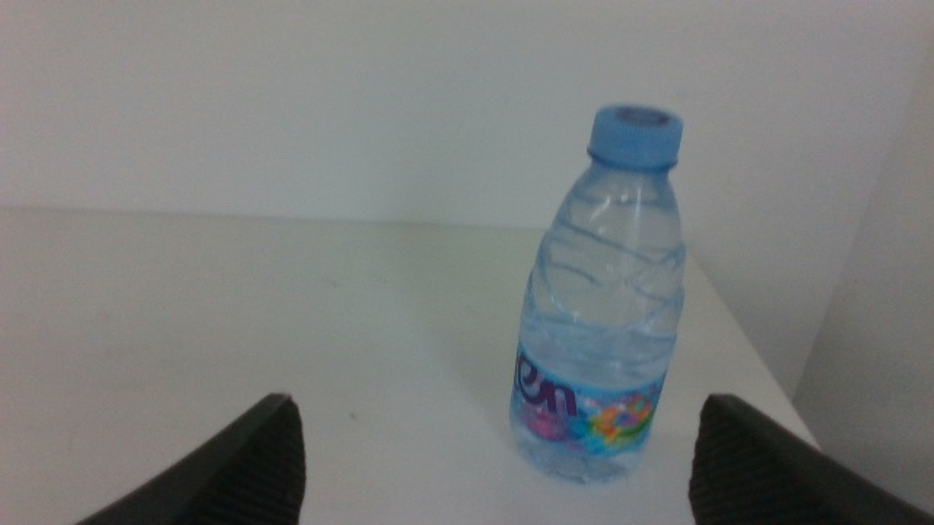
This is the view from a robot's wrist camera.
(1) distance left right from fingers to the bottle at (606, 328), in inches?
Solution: 1.8 in to the right
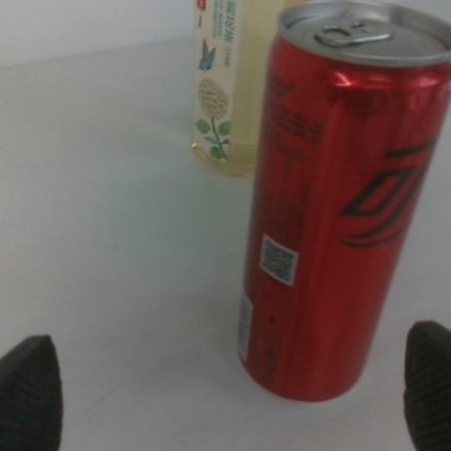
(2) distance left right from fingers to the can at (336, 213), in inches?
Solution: 1.3 in to the right
